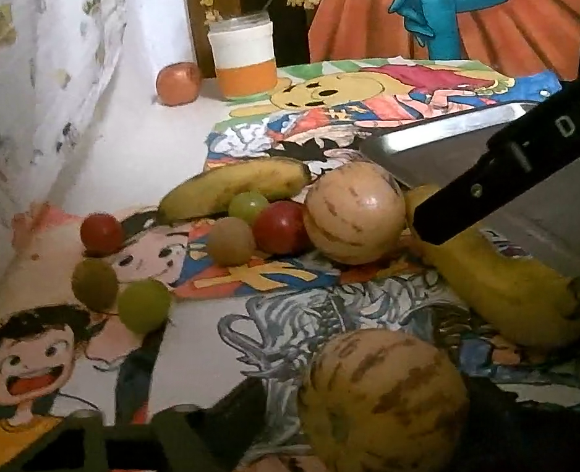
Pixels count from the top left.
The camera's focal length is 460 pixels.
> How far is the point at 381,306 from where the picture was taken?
21.2 centimetres
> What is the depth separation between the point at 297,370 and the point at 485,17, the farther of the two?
61.6 centimetres
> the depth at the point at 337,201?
22.2 centimetres
